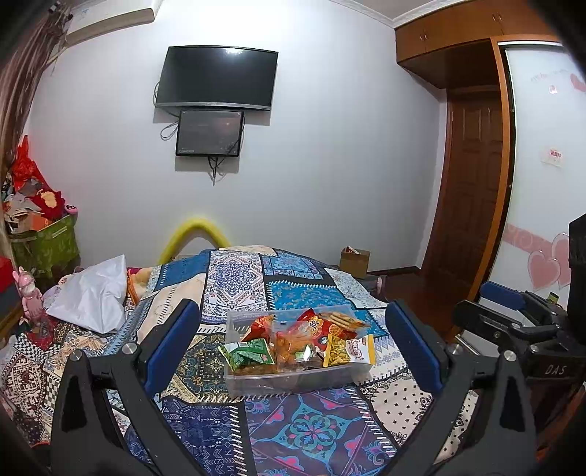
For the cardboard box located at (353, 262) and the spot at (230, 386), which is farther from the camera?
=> The cardboard box located at (353, 262)
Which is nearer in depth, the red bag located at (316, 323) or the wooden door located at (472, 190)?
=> The red bag
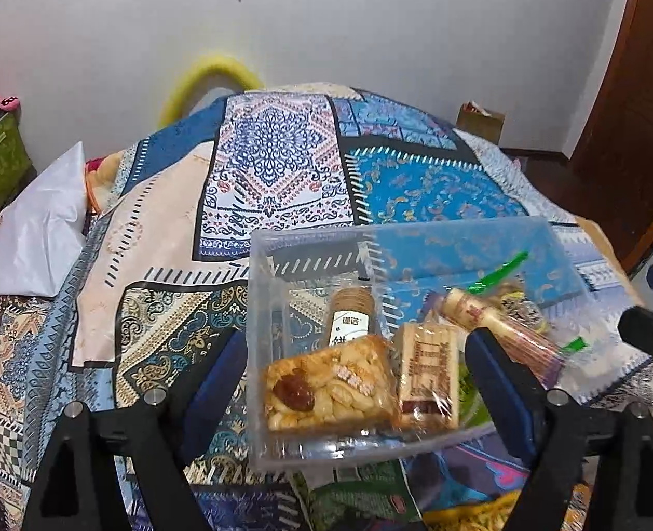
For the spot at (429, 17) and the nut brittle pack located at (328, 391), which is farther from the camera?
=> The spot at (429, 17)
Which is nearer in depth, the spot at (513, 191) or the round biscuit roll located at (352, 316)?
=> The round biscuit roll located at (352, 316)
